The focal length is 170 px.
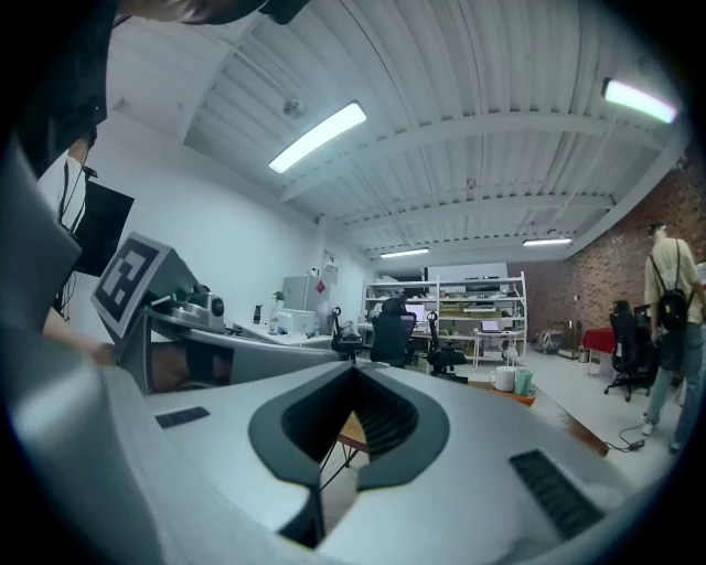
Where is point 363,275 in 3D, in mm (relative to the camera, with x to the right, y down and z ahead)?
(226, -109, 4520)

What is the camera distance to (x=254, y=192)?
2172 mm

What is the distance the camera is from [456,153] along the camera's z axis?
1557 millimetres

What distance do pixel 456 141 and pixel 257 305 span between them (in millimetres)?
3280

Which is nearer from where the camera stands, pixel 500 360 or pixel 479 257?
pixel 500 360

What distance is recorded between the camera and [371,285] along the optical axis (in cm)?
460.0

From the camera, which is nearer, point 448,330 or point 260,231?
point 260,231

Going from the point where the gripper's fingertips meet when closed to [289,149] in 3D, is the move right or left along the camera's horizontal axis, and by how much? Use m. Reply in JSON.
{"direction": "left", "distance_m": 0.634}

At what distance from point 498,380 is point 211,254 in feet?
9.068

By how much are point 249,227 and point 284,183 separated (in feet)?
3.016

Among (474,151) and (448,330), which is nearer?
(474,151)

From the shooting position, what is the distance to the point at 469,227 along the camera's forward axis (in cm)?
314.0

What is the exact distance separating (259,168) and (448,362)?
3916mm

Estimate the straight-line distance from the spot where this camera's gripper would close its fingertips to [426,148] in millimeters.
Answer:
2344

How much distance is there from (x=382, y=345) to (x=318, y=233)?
250.3cm

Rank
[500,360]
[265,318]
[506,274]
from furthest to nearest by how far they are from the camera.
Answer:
1. [506,274]
2. [500,360]
3. [265,318]

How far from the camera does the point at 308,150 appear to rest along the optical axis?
53.24 inches

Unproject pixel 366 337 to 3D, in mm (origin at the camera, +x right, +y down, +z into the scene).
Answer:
(279, 1394, 3885)

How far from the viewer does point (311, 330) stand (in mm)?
1692

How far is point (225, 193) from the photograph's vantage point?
1811mm

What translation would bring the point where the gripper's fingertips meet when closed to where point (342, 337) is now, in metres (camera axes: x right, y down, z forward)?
(-0.215, 0.959, 2.714)

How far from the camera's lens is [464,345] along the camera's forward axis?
3.137 m

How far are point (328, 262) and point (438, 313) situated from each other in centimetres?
269.7

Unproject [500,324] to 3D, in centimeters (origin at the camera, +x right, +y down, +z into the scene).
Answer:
(308.8, 97.4, 282.8)

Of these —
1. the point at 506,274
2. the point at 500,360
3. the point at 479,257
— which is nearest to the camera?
the point at 500,360

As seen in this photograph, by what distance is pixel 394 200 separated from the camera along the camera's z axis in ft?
8.750

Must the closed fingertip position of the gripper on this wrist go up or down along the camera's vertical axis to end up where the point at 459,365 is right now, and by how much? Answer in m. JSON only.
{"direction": "down", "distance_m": 1.678}
